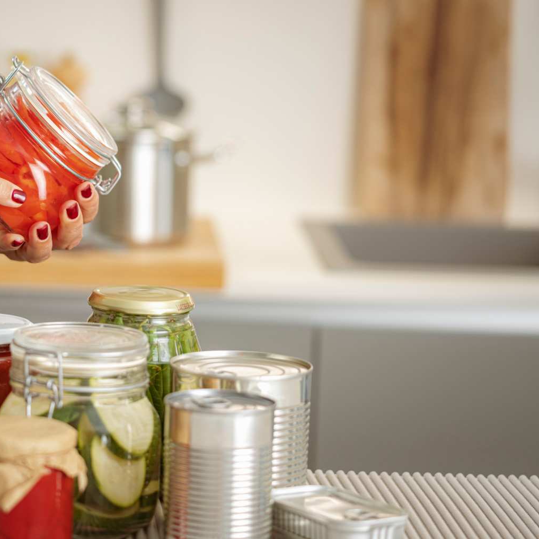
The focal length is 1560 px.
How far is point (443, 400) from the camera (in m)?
1.94
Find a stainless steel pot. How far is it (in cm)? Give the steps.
Location: (148, 179)
Edge pixels: (144, 244), (148, 101)
Span in the image = √((148 - 144)² + (244 - 101)²) = 143 px
Physical span ≈ 19.4 cm
Depth = focal length × physical span / span in the image = 1560 × 19.4 / 143 = 211.6 cm
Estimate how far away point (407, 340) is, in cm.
191.8
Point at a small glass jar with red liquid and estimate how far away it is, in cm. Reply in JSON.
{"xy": [34, 145], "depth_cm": 111.3}
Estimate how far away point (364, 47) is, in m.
2.44
